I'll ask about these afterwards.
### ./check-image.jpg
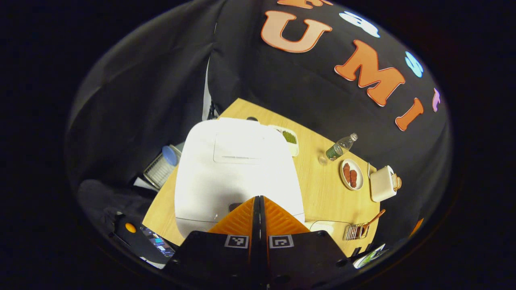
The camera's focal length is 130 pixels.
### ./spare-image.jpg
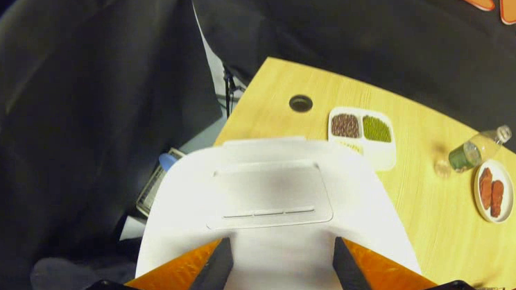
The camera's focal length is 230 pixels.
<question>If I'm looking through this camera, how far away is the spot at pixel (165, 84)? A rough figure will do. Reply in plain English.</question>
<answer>Its depth is about 72 centimetres.</answer>
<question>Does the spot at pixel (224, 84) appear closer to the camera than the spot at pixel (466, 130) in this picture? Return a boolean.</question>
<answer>False</answer>
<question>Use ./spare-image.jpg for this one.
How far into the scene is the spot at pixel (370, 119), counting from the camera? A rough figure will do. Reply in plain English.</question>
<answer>Its depth is about 48 centimetres.</answer>
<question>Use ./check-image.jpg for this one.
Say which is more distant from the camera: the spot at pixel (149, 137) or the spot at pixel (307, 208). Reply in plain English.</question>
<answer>Looks like the spot at pixel (149, 137).</answer>
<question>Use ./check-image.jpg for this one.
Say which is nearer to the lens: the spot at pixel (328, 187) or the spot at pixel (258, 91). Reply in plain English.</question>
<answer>The spot at pixel (328, 187) is nearer the lens.</answer>
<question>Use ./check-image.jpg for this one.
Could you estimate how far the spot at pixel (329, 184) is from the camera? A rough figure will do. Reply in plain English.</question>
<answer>It's about 49 centimetres away.</answer>
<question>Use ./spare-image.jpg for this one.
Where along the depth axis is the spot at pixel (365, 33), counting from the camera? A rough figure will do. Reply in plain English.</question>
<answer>Depth: 45 centimetres.</answer>
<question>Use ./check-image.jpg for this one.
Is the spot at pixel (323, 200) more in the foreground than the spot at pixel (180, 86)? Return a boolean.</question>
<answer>True</answer>
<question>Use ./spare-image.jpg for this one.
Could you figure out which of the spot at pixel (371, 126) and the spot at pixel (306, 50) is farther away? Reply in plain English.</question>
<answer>That's the spot at pixel (306, 50).</answer>
